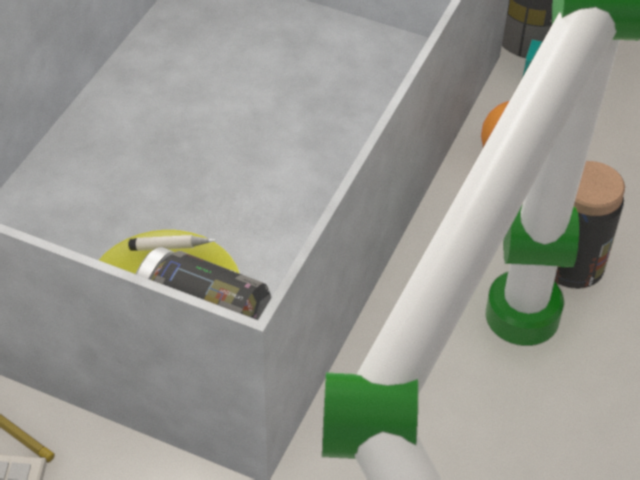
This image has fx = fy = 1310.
In camera coordinates, the marker near column 166, row 242 has a depth of 1.24 metres.
In camera coordinates, pixel column 165, row 66 has a depth of 1.45 metres.
Of pixel column 406, row 422 and pixel column 123, row 100, the one with the larger depth is pixel column 123, row 100.
Between pixel column 627, row 28 and pixel column 401, row 52, the nearer to the camera turns out to be pixel column 627, row 28.
Along the camera's viewing axis, pixel column 174, row 198 is 1.33 metres out.
The camera is separated from pixel column 294, row 29 by 1.50 metres.
